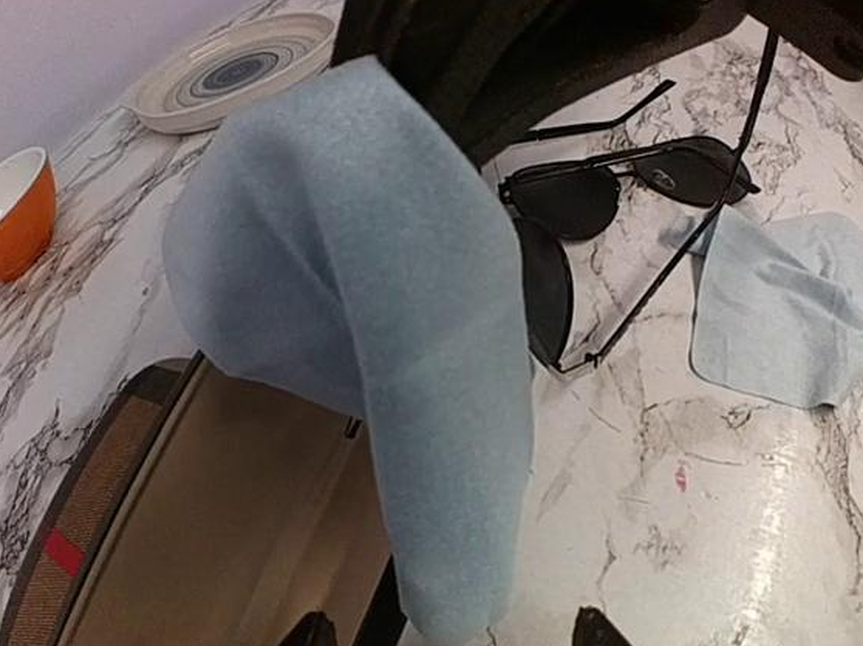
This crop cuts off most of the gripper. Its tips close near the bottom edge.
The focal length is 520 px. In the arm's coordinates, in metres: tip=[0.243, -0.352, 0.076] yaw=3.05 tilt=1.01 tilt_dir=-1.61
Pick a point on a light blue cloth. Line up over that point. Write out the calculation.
Light blue cloth: pixel (342, 254)
Going straight down, the gripper lands at: (452, 637)
Gap right in the picture ≈ -0.007 m
Gap up in the picture ≈ 0.039 m
Picture right, in the arm's axes = (cos(yaw), sin(yaw)) = (cos(3.05), sin(3.05)) = (-0.996, 0.091)
Picture up, in the arm's axes = (-sin(yaw), cos(yaw)) = (-0.091, -0.996)
Move = gap right × picture right + gap up × picture up = -0.007 × (-0.996, 0.091) + 0.039 × (-0.091, -0.996) = (0.003, -0.039) m
Goal = tip + move = (0.243, -0.352) + (0.003, -0.039) = (0.246, -0.391) m
Length of the move = √(0.003² + (-0.039)²) = 0.039 m
Lined up before the move (within 0.02 m)? 0.039 ≥ 0.02, so no
